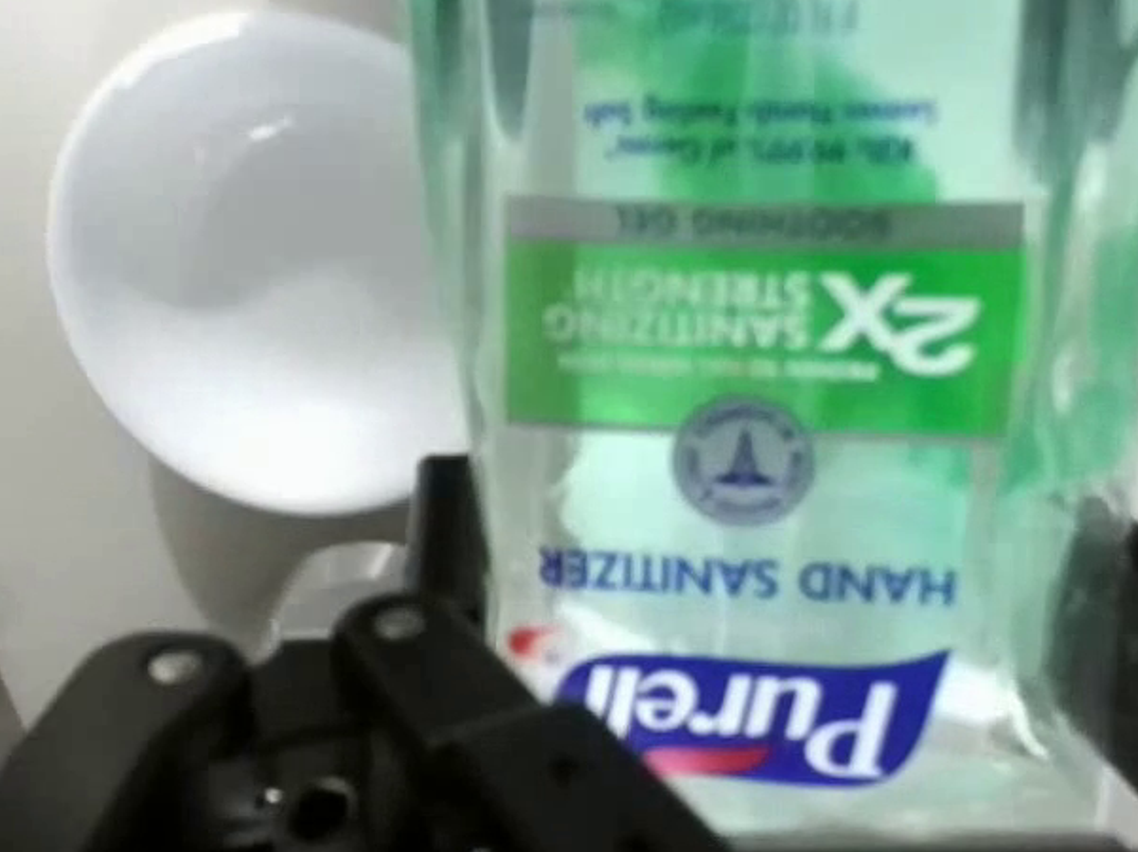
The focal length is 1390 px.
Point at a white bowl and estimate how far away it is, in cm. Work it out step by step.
Position in the image: (231, 241)
Edge pixels: (206, 18), (281, 512)
Size in pixels = sqrt((281 - 206)^2 + (512 - 18)^2) = 500 px
Physical size: about 13.7 cm
Distance from the camera = focal length * physical size / size in pixels = 1390 * 13.7 / 500 = 38.1 cm
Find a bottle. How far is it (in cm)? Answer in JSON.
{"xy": [796, 84], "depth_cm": 12.8}
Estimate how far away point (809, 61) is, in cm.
12.8
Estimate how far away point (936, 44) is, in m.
0.128
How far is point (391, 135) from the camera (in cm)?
38.1
